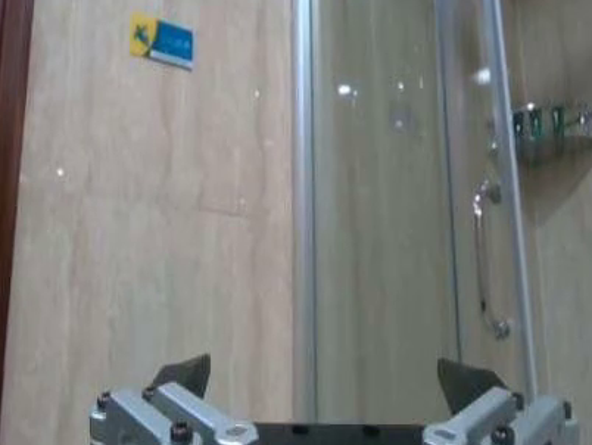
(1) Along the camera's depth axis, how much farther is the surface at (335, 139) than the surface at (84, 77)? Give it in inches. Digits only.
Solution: 6.3
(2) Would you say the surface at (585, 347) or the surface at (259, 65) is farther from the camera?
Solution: surface at (585, 347)
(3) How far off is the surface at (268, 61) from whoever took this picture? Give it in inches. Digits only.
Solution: 39.4
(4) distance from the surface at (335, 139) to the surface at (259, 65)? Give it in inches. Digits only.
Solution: 7.6
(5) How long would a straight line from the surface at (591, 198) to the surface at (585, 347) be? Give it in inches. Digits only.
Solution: 11.8
